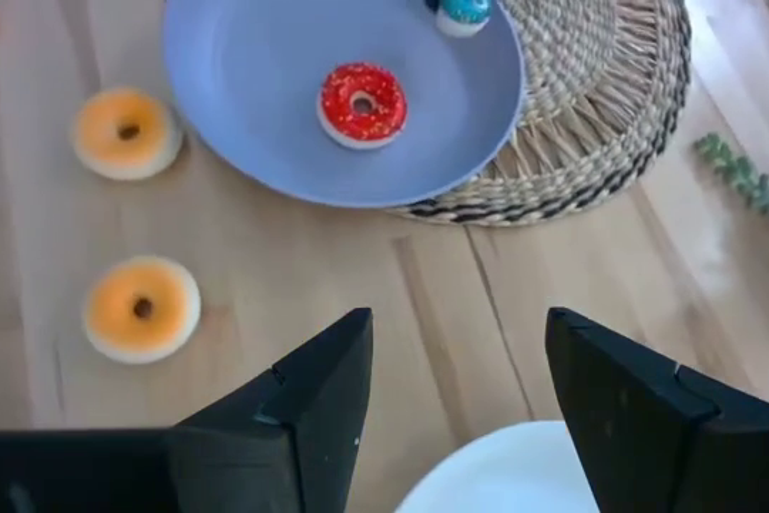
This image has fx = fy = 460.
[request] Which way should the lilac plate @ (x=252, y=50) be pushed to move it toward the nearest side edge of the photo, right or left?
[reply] left
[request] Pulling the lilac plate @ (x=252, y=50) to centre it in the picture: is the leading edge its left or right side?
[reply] right
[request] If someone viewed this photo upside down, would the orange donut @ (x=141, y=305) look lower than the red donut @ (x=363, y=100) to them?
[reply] no
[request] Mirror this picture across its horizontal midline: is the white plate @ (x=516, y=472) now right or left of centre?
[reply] right
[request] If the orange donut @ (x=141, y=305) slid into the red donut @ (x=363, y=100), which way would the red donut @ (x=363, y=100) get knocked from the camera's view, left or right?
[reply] right
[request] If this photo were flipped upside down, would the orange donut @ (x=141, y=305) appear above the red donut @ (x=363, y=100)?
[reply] yes
